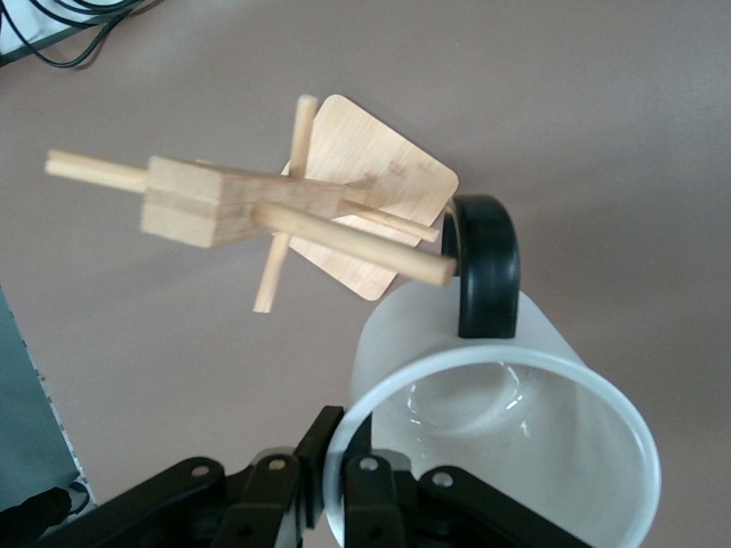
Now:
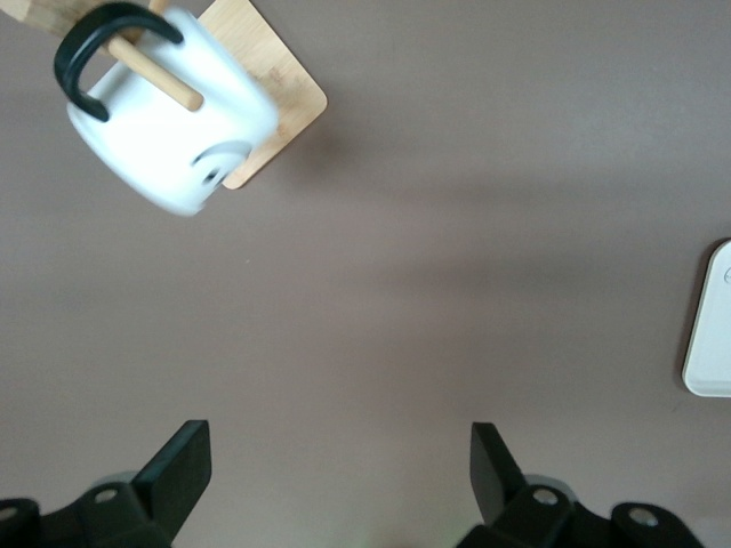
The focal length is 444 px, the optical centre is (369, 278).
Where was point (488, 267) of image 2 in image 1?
[700, 317]
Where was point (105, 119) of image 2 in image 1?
moved
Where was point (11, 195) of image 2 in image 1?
[161, 357]
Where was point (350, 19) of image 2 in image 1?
[463, 85]
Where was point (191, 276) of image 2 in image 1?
[348, 402]
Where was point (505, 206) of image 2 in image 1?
[705, 238]
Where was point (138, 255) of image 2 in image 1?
[289, 390]
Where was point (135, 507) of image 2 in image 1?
on the gripper
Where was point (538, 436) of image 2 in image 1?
out of view
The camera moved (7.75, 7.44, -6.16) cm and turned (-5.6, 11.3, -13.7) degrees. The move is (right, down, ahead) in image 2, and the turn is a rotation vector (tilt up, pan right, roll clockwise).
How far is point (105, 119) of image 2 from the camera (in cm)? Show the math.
In image 1: it moved, so can't triangulate
Depth ≈ 22.9 cm
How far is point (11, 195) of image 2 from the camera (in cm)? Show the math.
In image 1: (161, 357)
Lens distortion: small
With the camera's turn undone = (161, 357) rotated by (5.6, -11.3, 13.7) degrees = (35, 252)
Shift in y = 252 - 195 = 57 px
Pixels from centre = 252 - 278 = -26 px
Depth = (focal length · move down - pixels from centre · move ahead) / shift = (444 · 7.44 - (-26) · (-6.16)) / 57 = (3303.36 - 160.16) / 57 = 3143.2 / 57 = 55.1 cm
